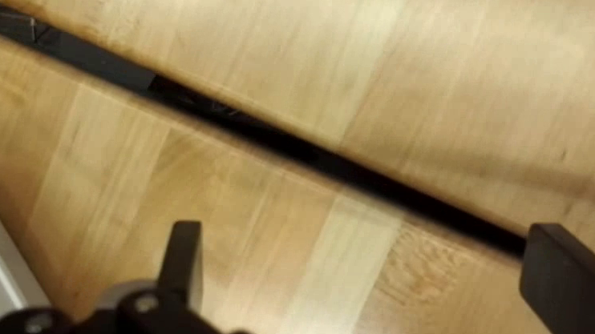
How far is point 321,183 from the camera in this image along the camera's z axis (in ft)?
0.783

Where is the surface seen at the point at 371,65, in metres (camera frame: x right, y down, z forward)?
(0.029, -0.040, 0.235)

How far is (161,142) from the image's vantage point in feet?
0.854

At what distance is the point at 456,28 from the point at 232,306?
0.143 meters

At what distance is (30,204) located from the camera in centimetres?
27.9

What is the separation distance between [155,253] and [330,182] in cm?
8.6

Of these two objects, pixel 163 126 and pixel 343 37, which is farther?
pixel 163 126

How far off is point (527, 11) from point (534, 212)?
73mm

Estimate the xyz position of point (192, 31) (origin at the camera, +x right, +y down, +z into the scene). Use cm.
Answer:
(-4.7, -6.0, 26.0)

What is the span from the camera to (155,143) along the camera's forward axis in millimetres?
261

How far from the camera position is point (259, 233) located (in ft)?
0.804

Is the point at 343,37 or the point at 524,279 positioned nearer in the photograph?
the point at 524,279

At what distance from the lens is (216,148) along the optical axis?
252mm

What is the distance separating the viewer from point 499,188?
219 mm

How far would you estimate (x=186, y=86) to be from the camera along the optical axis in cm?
26.3

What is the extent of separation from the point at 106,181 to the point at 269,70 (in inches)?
3.64

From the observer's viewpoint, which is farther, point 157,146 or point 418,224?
point 157,146
